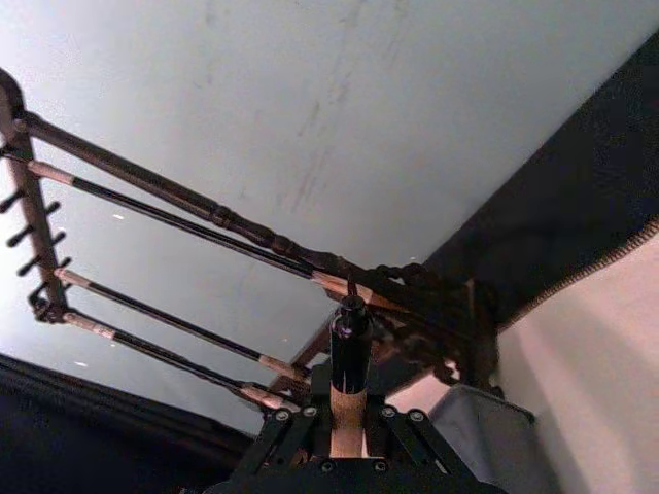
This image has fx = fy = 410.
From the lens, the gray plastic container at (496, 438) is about 191 millimetres away.
